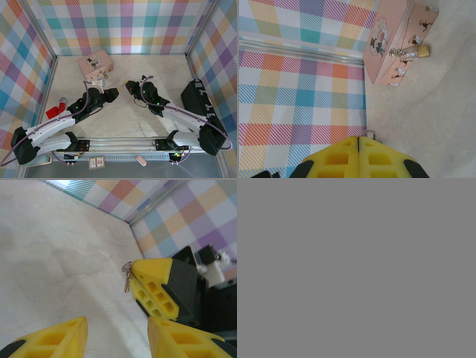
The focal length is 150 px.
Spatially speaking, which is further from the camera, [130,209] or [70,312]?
[130,209]

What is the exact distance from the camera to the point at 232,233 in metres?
0.577

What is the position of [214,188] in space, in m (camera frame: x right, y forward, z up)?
(0.424, 0.624, 0.348)

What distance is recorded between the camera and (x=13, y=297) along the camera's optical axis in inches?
10.60

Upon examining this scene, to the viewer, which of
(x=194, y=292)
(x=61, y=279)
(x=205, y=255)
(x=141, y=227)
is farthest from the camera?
(x=141, y=227)

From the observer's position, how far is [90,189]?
603mm

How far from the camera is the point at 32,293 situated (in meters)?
0.297

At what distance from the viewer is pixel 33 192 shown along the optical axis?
1.402 feet

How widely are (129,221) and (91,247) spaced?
1.486ft

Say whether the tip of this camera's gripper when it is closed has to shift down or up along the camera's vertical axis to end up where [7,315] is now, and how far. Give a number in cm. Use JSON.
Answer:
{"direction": "down", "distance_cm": 4.5}

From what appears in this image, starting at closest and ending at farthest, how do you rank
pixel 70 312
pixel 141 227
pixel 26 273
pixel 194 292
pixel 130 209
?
1. pixel 194 292
2. pixel 26 273
3. pixel 70 312
4. pixel 130 209
5. pixel 141 227

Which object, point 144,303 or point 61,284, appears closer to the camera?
point 144,303

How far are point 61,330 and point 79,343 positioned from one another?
0.46 inches

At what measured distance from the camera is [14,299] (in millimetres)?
270

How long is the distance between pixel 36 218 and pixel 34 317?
0.262m

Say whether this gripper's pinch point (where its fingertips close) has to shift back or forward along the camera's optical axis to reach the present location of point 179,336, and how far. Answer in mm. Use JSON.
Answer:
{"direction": "back", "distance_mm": 22}

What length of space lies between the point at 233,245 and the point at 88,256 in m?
0.568

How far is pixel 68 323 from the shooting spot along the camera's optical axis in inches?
3.14

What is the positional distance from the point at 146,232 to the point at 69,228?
0.494 meters

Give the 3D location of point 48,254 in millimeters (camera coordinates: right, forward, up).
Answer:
(-172, 366, 37)

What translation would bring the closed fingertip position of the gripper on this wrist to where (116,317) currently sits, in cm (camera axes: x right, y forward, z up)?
(-0.2, 33.8, -10.6)

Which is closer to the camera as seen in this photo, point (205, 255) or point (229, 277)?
point (205, 255)

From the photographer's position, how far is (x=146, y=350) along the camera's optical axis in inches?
17.89

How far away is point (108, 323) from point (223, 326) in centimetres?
32.4

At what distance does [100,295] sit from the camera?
42.8 centimetres

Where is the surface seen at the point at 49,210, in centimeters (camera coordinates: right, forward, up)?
(-20.5, 44.1, 18.1)

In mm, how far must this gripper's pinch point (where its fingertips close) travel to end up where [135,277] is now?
61
